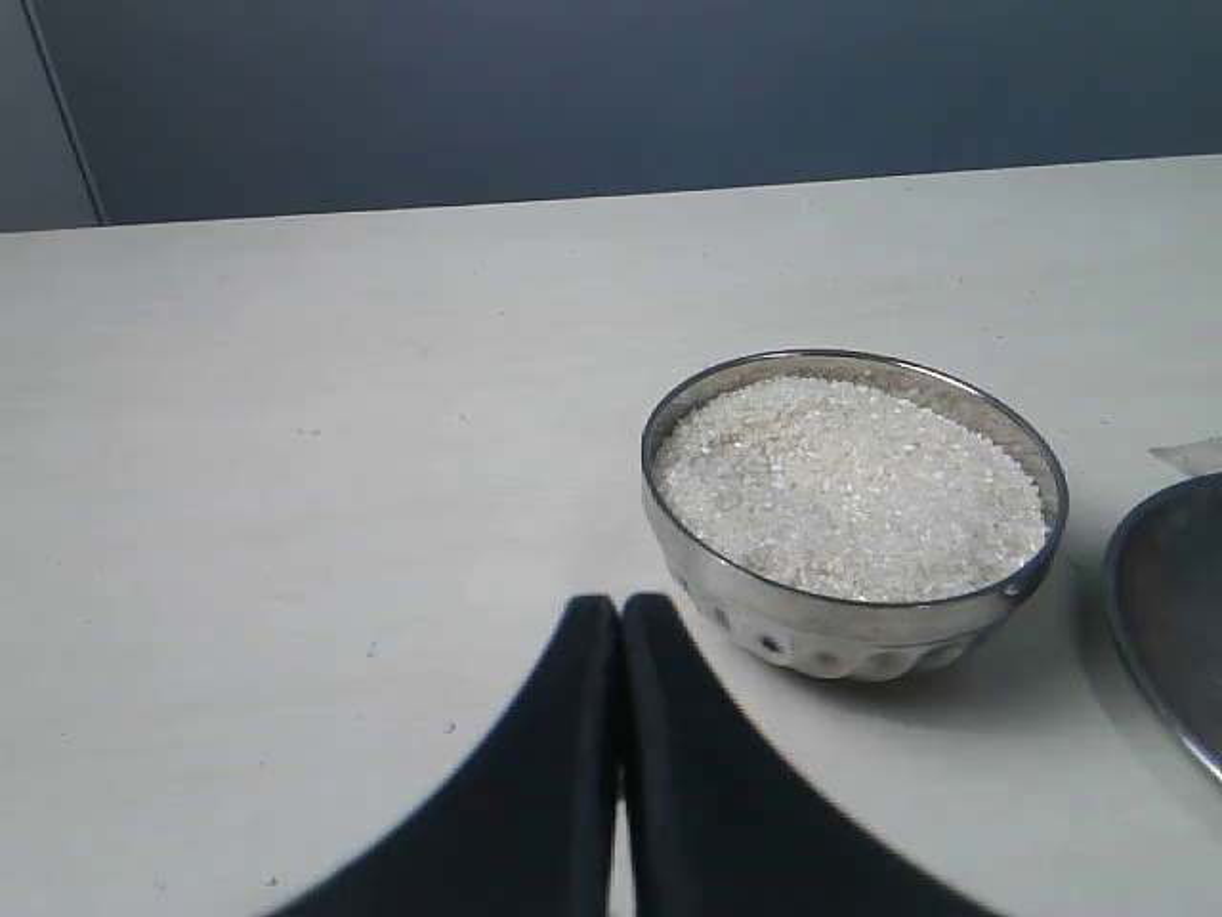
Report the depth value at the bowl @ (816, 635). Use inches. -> Estimated at 10.8 inches.
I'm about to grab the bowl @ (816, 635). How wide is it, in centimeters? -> 13.1 centimeters wide.
